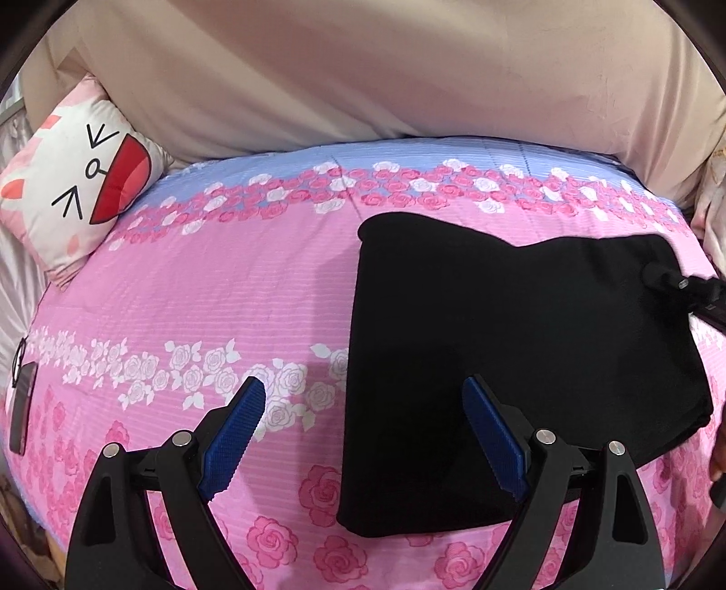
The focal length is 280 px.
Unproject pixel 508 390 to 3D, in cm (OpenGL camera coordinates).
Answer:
(7.8, -4.6, -13.3)

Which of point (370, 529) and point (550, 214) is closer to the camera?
point (370, 529)

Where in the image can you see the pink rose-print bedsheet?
(204, 295)

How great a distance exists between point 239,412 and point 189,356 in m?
0.155

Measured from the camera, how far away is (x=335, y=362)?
0.195 meters

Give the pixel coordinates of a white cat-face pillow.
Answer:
(77, 191)

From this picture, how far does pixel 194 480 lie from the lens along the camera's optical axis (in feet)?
0.178

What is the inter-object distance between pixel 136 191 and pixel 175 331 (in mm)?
434

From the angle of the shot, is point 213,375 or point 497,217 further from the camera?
point 497,217

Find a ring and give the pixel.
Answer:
(18, 362)

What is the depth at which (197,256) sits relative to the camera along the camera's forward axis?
0.287 metres

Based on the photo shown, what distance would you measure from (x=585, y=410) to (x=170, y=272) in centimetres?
40.4

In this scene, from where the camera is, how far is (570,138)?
33.2 centimetres

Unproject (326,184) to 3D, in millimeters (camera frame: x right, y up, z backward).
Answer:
(-52, 165, -356)

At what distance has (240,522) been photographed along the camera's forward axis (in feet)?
0.412

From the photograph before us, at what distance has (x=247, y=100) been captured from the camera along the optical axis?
0.330 metres

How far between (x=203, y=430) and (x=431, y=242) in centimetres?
17.5

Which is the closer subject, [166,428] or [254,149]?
[166,428]

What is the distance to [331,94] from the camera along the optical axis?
0.329 m

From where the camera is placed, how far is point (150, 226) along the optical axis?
0.356 meters
